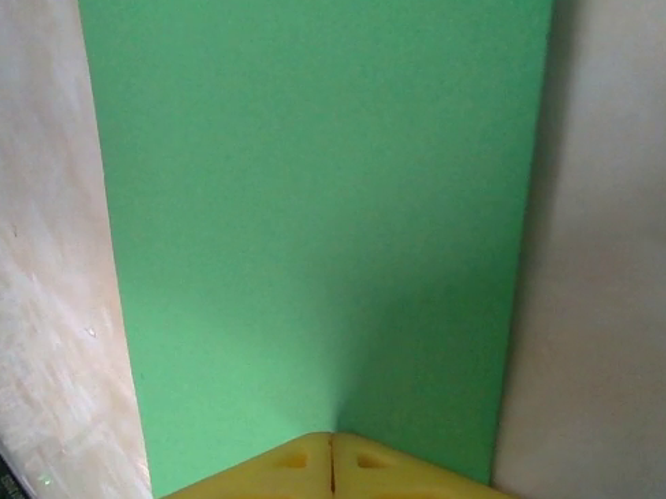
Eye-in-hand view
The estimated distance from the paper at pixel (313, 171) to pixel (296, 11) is 0.8 in.
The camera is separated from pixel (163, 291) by 4.7 in.
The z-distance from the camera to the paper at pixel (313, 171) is 3.0 in.
